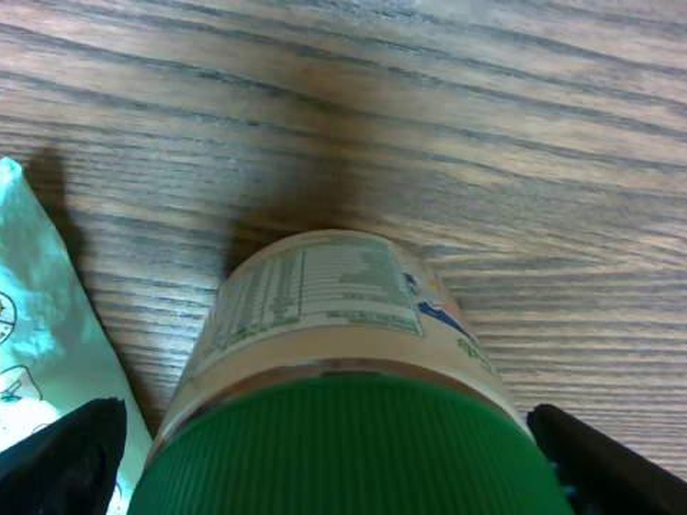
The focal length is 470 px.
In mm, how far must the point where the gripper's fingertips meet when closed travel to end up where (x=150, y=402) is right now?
67

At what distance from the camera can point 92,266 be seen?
4.64 inches

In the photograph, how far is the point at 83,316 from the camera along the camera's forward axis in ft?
0.385

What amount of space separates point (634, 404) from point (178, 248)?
14.3 centimetres

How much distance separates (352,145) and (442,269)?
0.041m

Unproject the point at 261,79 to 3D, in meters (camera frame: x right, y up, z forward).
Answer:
(-0.019, 0.040, 0.104)

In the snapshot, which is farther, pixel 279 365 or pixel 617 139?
pixel 617 139

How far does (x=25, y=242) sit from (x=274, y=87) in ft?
0.210

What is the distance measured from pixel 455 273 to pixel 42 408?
0.344ft

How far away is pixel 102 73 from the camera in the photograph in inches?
3.97

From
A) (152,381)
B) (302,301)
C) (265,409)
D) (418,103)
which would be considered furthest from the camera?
(152,381)

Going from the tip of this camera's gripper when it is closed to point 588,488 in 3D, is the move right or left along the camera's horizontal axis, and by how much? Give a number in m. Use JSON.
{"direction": "right", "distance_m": 0.042}

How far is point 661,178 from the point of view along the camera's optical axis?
0.386ft

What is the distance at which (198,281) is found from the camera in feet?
0.398

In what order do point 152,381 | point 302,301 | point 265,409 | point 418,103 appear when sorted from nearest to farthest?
1. point 265,409
2. point 302,301
3. point 418,103
4. point 152,381

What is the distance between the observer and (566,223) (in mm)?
121

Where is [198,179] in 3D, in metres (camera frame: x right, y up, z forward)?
(-0.035, 0.019, 0.111)

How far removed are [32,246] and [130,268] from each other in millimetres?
25

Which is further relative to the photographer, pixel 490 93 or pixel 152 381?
pixel 152 381

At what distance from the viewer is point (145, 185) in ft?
0.364

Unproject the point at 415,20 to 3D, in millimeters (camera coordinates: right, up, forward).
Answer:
(16, 52, 101)

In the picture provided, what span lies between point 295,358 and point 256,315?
0.059 feet

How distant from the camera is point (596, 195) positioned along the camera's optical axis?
118 mm

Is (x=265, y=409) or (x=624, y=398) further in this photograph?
(x=624, y=398)

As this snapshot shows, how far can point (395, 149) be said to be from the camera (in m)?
0.111

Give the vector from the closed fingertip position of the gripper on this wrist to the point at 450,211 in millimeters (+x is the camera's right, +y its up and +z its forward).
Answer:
(30, 46, 23)

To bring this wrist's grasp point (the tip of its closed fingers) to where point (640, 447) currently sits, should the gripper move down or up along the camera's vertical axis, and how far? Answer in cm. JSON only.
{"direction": "down", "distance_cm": 2.7}
